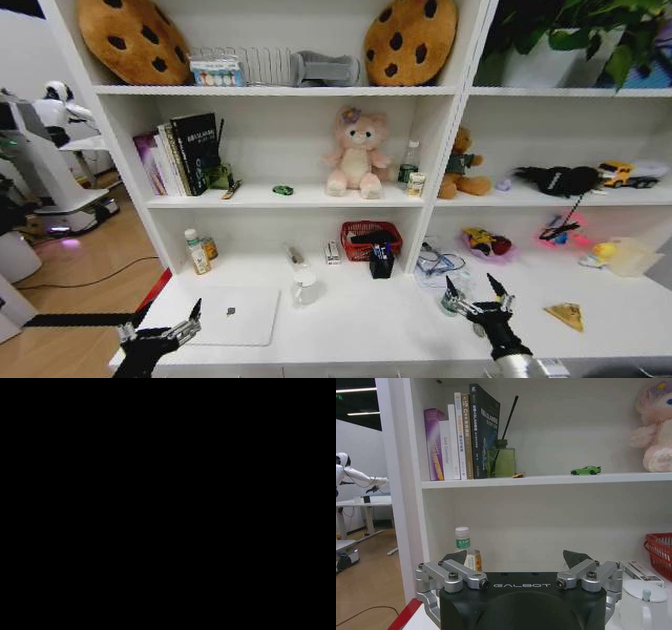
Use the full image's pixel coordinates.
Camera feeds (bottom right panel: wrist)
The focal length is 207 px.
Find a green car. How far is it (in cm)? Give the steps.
Pixel: (586, 471)
Edge pixels: (571, 470), (601, 470)
Size in pixels = 601 − 571 = 30 px
Physical size ≈ 8.0 cm
Depth = focal length × physical size ÷ size in pixels = 207 × 8.0 ÷ 30 = 55.2 cm
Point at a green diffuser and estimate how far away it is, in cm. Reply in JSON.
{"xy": [501, 459], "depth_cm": 64.5}
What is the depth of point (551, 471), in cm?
76.0
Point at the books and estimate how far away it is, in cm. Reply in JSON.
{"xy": [461, 430], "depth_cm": 58.2}
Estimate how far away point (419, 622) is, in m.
0.52
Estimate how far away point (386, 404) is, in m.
0.78
